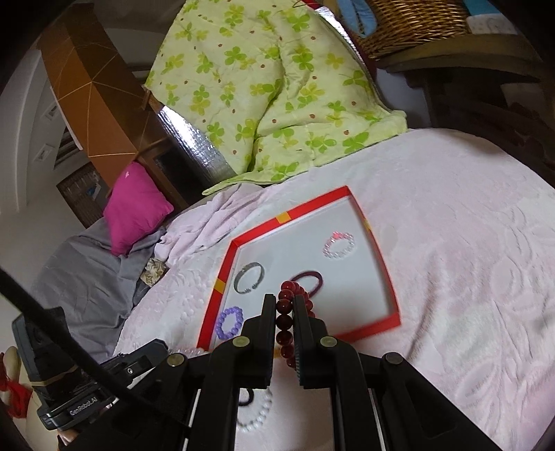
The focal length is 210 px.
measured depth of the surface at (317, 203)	39.3cm
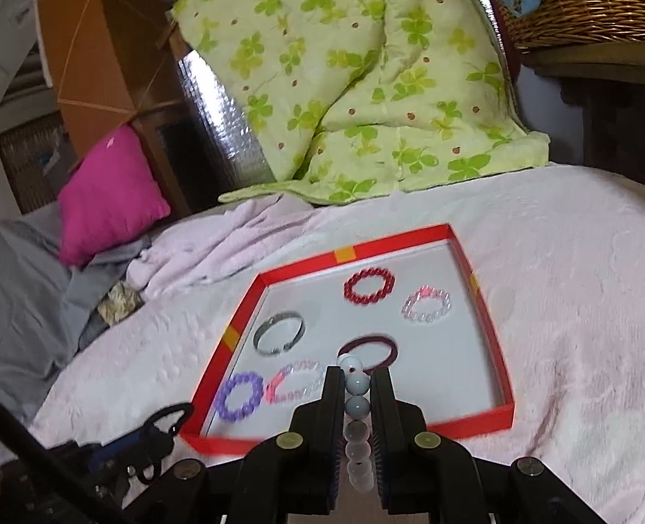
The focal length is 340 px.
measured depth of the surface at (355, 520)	16.4cm
